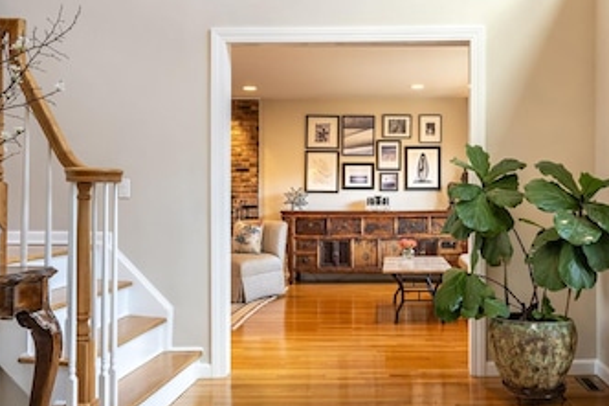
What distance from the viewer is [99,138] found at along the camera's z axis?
12.3ft

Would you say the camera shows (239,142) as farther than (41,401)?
Yes

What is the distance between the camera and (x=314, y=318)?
5.29 metres

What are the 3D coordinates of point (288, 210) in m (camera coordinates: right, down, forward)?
(-0.18, 0.10, 8.09)

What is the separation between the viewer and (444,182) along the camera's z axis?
26.2 feet

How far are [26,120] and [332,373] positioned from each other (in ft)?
7.03

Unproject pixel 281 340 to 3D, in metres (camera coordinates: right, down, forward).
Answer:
(-0.15, 1.03, 4.47)

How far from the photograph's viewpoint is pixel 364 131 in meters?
8.23

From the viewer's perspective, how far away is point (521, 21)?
3.35 m

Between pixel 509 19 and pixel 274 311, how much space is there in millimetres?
3506

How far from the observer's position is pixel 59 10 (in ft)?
12.4

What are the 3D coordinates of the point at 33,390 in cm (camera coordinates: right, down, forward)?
(-95, 67, 225)

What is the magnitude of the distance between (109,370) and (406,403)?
56.5 inches

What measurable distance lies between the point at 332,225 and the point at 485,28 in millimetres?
4571

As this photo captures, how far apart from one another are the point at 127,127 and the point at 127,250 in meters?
0.75

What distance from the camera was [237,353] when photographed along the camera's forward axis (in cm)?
413

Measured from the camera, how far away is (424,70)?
655cm

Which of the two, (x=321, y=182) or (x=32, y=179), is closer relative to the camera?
(x=32, y=179)

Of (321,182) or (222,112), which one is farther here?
(321,182)

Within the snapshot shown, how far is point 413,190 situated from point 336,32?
4830 mm

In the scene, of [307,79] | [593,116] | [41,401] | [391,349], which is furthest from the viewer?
[307,79]

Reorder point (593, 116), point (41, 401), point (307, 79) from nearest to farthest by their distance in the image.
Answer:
point (41, 401), point (593, 116), point (307, 79)

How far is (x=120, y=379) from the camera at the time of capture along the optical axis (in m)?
3.06
